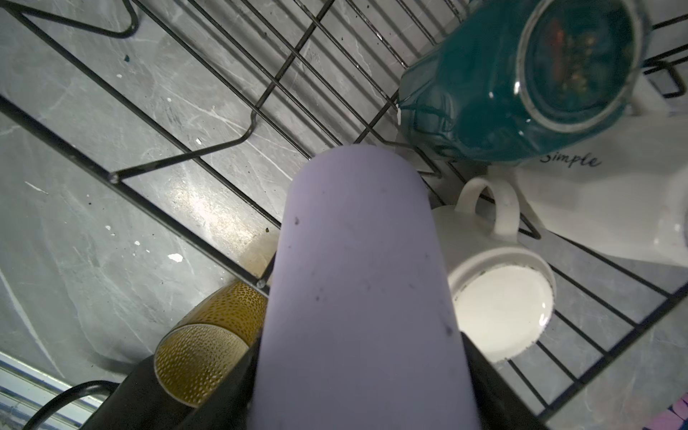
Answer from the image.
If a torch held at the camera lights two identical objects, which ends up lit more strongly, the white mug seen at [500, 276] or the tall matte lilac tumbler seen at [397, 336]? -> the tall matte lilac tumbler
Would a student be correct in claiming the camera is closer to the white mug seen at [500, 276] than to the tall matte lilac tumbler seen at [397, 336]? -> no
